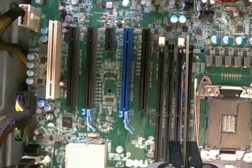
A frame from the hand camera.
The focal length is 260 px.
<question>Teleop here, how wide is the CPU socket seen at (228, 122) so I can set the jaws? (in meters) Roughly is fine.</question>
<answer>About 0.05 m across.</answer>
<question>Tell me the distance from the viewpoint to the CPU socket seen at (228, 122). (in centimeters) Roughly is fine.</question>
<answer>28 cm from the camera.</answer>
